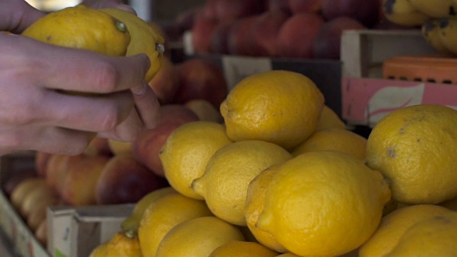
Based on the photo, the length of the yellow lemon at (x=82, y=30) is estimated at 7.1cm.
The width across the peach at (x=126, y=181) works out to 5.8cm.
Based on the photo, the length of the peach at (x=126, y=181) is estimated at 8.2cm.
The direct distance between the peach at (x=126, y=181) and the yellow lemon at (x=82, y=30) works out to 45.3cm.
